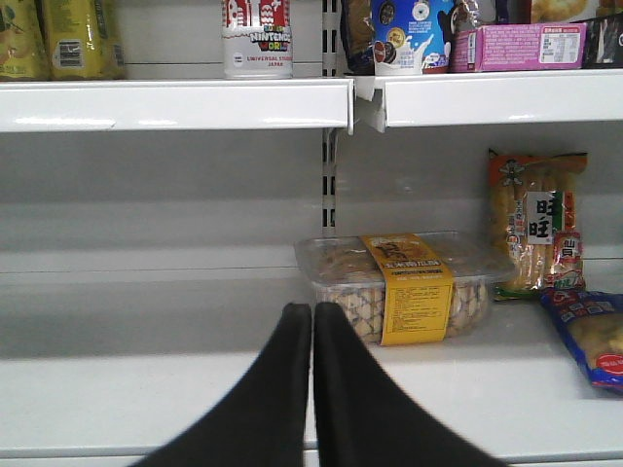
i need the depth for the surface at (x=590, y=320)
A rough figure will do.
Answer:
21 in
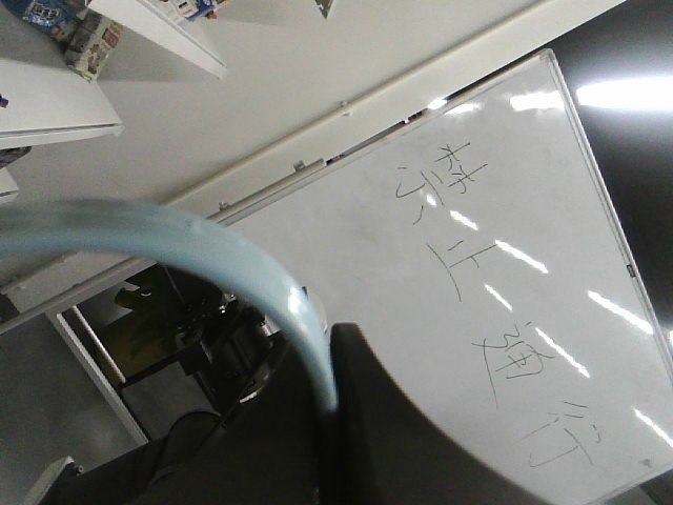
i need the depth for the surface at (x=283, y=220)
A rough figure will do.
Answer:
46 in
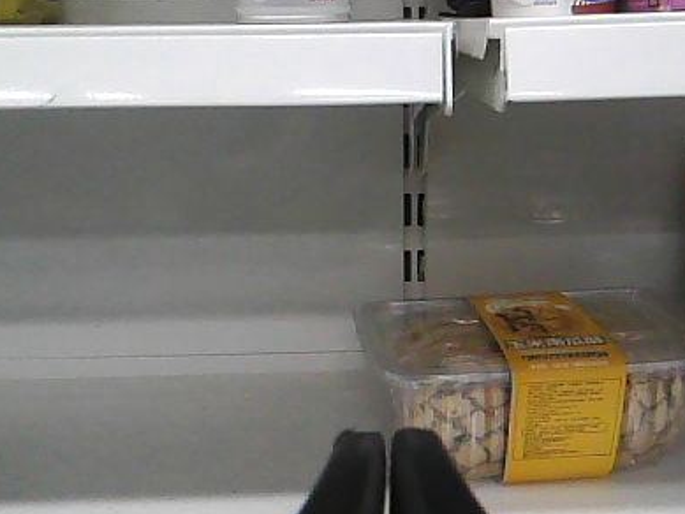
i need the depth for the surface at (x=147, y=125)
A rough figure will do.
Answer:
28 in
